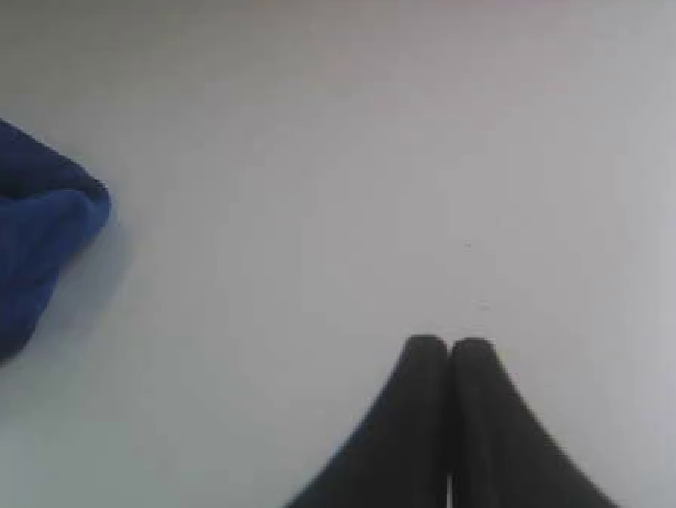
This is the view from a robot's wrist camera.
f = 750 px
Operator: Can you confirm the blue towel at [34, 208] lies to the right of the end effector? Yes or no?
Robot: No.
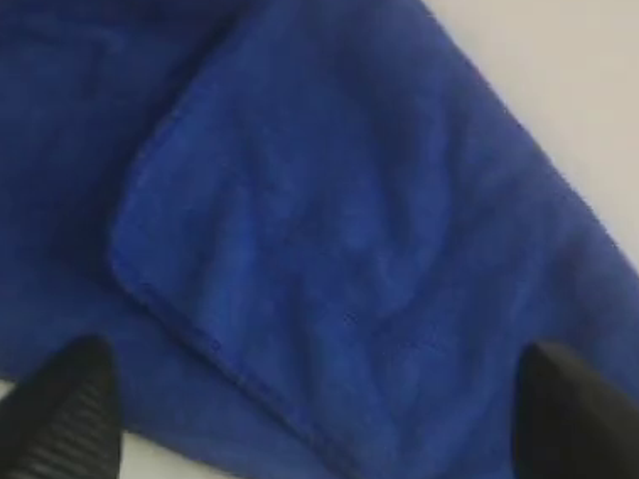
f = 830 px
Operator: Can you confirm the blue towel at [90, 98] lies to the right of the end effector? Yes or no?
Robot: No.
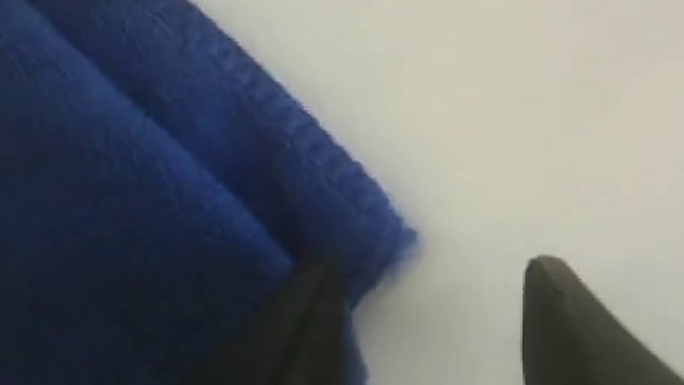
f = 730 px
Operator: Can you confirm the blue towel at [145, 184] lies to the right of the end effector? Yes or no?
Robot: No.
